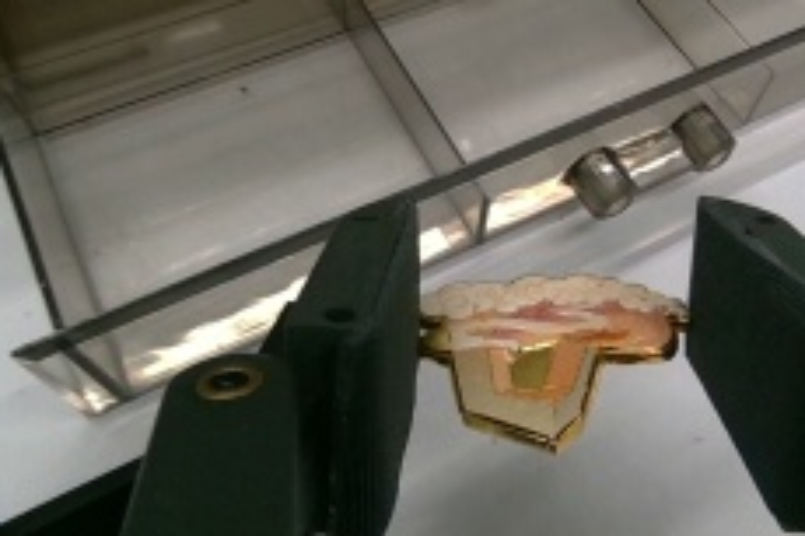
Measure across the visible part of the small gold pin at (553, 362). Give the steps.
Real span ≈ 2.2 cm
Opposite edges: (553, 278), (553, 450)
Apparent span = 450 − 278 = 172 px
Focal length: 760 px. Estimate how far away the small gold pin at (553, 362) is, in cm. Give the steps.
Depth = focal length × real span ÷ apparent span = 760 × 2.2 ÷ 172 = 9.7 cm
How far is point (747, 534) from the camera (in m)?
0.132
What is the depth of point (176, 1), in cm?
18.4
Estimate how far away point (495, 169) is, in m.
0.133
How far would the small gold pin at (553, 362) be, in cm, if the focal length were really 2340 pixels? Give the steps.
Depth = focal length × real span ÷ apparent span = 2340 × 2.2 ÷ 172 = 29.9 cm
